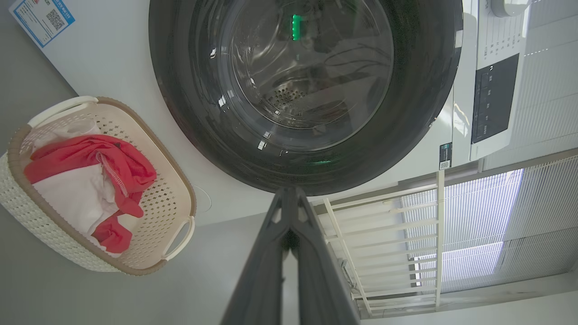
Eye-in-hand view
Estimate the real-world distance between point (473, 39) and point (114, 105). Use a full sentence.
The real-world distance between point (473, 39) and point (114, 105) is approximately 61.0 cm.
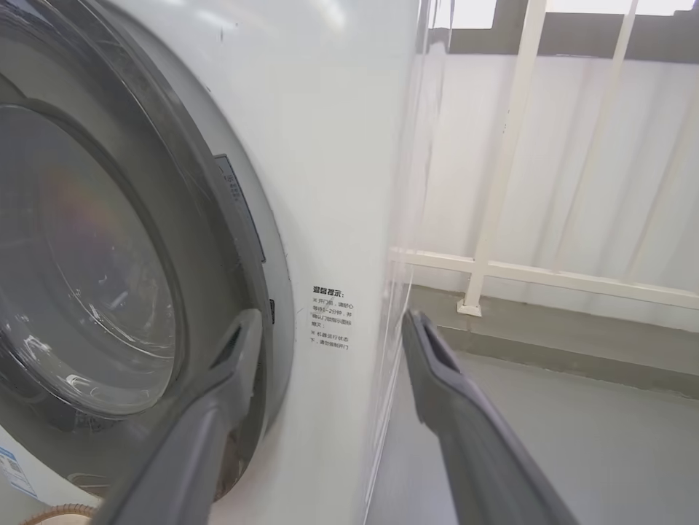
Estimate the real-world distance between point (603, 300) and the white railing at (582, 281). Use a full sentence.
The real-world distance between point (603, 300) and the white railing at (582, 281) is approximately 19.6 cm.
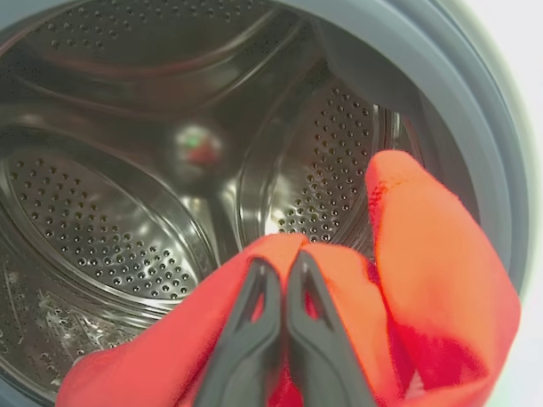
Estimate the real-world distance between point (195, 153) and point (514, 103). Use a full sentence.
The real-world distance between point (195, 153) and point (514, 103) is approximately 38.8 cm.
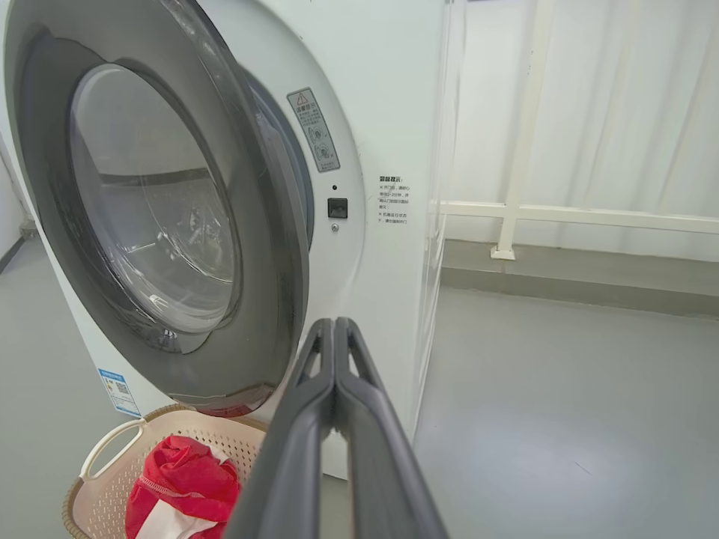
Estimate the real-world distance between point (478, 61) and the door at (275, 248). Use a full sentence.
The real-world distance between point (478, 61) and the door at (275, 248) is approximately 104.4 cm.
